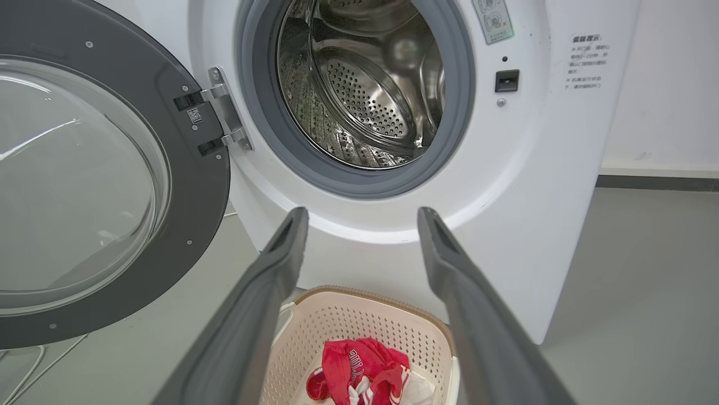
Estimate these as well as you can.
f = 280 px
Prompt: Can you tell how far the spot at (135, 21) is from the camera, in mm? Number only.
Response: 412

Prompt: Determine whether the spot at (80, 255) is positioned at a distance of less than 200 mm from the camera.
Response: No

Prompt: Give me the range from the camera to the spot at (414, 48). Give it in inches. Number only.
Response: 25.6

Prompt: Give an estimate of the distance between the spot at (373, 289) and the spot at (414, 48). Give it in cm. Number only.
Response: 55.4

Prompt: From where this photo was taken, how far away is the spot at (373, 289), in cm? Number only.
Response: 57.5

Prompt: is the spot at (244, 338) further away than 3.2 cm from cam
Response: Yes

